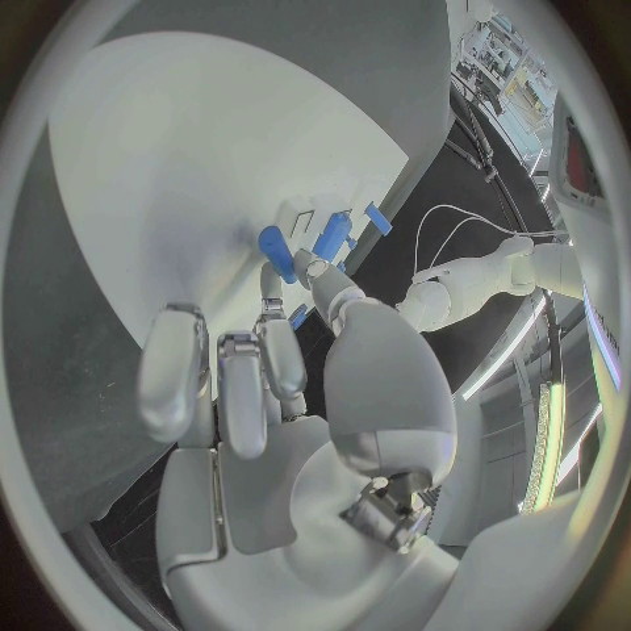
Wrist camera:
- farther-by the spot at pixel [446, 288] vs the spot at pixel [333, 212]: 154 mm
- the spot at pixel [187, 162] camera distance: 47 mm
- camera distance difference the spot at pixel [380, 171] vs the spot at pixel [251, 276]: 53 mm
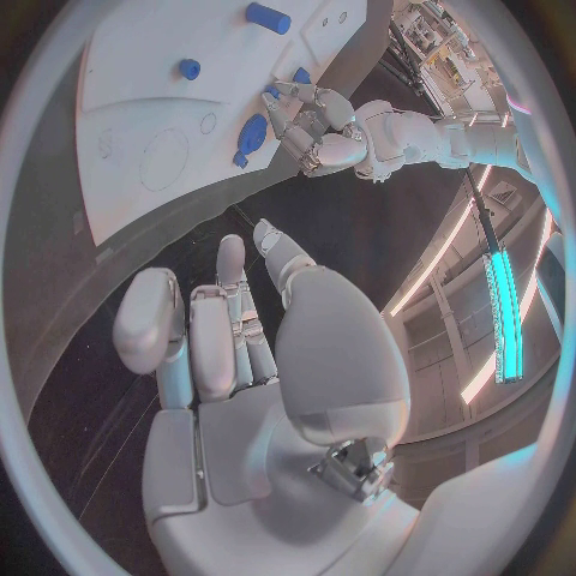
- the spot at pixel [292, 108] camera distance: 289 mm
